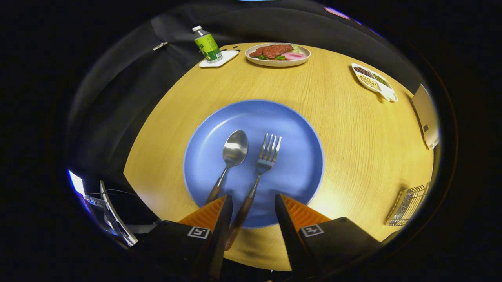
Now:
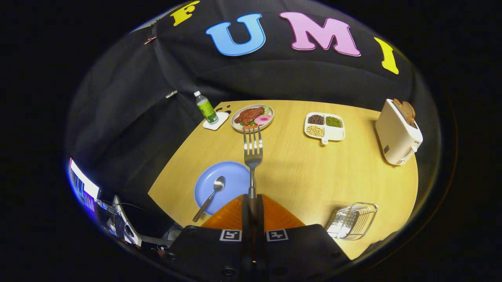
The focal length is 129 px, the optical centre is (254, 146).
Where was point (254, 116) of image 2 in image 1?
[281, 51]
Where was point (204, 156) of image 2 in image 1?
[201, 101]
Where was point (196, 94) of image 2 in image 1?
[194, 29]
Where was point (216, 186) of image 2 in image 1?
[229, 153]
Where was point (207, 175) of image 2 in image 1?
[210, 129]
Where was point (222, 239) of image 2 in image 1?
on the gripper
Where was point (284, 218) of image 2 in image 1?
on the gripper
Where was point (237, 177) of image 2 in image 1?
[275, 132]
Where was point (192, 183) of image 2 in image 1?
[180, 148]
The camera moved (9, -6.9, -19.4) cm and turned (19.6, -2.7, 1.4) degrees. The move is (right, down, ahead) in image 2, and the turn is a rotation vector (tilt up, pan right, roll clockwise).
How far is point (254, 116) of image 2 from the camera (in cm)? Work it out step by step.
Same point in image 1: (281, 51)
Lens distortion: too large to triangulate
Depth by eye ≈ 56.0 cm
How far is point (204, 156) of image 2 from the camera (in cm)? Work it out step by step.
Same point in image 1: (201, 101)
Lens distortion: too large to triangulate
Depth by eye ≈ 49.0 cm
